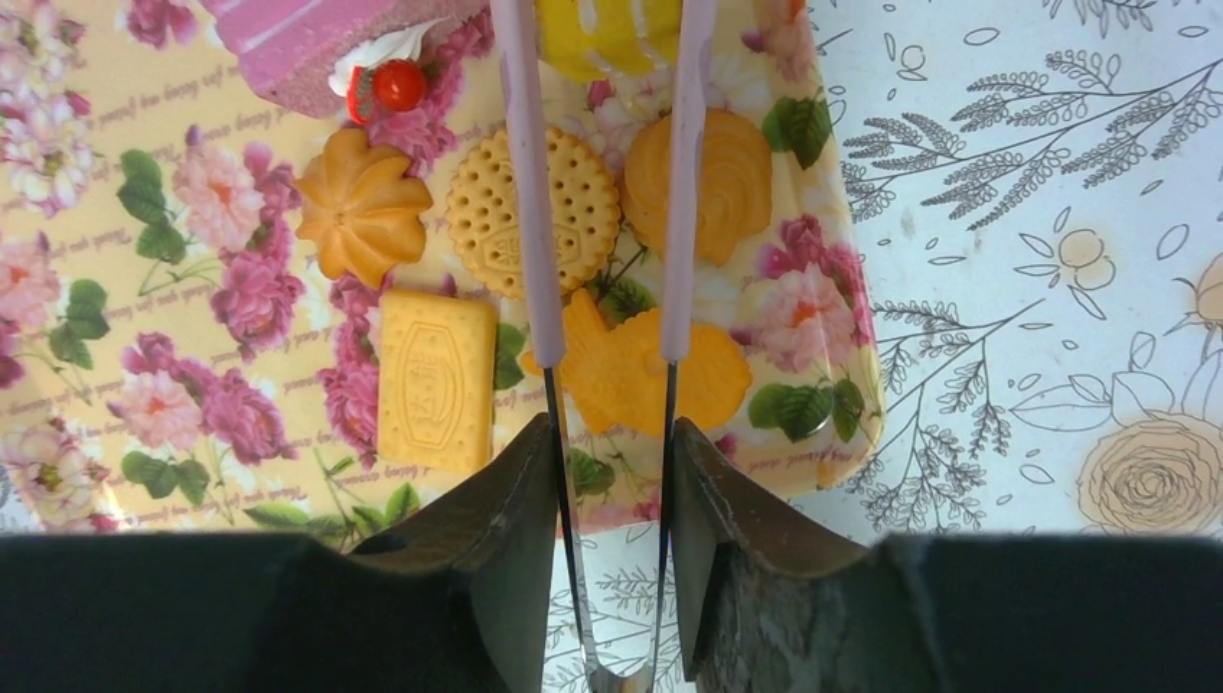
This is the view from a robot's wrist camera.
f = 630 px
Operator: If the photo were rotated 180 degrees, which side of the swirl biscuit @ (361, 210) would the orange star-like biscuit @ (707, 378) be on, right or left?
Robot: left
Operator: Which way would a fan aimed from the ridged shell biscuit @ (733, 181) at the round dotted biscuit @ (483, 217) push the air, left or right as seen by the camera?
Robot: left
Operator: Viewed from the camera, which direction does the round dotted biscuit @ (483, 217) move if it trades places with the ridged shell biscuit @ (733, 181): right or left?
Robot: right
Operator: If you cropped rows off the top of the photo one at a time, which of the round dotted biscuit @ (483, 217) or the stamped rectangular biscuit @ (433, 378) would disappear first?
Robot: the round dotted biscuit
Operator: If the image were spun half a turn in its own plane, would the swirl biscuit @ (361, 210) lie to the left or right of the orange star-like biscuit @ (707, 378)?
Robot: right
